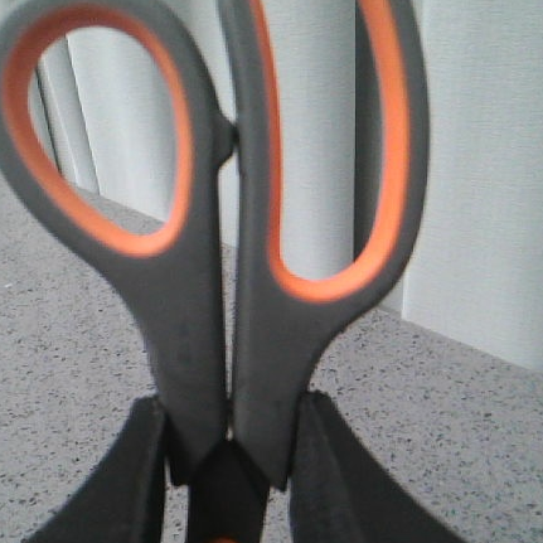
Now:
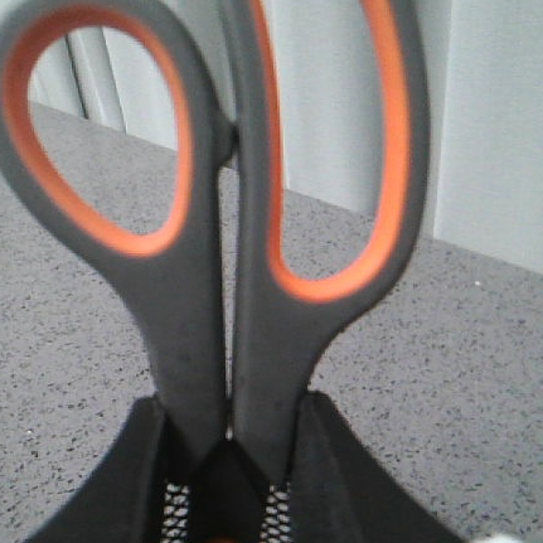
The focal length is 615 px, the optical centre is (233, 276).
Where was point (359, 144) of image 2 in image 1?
[329, 222]
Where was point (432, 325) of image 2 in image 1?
[399, 416]
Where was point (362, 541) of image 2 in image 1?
on the gripper
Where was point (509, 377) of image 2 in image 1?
[475, 477]
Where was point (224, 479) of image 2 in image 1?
moved
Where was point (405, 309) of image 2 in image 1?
[371, 397]
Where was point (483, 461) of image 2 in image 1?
out of view
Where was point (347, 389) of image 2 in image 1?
hidden
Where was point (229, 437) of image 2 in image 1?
moved
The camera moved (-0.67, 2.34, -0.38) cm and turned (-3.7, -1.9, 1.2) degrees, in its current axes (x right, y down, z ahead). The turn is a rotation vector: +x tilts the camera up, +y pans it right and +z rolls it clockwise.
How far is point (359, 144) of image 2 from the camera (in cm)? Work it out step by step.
Match in image 1: (329, 222)
Lens distortion: small
Without the rotation = (329, 222) rotated by (3.7, 1.9, -1.2) degrees = (349, 179)
Shift in y = 179 − 144 = 35 px
Pixels from centre = 179 − 276 = -97 px
Depth = (focal length × move down − pixels from centre × move ahead) / shift = (615 × 2.34 − (-97) × (-0.38)) / 35 = (1439.1 − 36.86) / 35 = 1402.24 / 35 = 40.1 cm
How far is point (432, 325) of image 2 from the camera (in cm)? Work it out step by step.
Match in image 1: (399, 416)
Lens distortion: small
Without the rotation = (399, 416) rotated by (3.7, 1.9, -1.2) degrees = (421, 372)
Shift in y = 372 − 325 = 47 px
Pixels from centre = 372 − 276 = 96 px
Depth = (focal length × move down − pixels from centre × move ahead) / shift = (615 × 2.34 − 96 × (-0.38)) / 47 = (1439.1 − (-36.48)) / 47 = 1475.58 / 47 = 31.4 cm
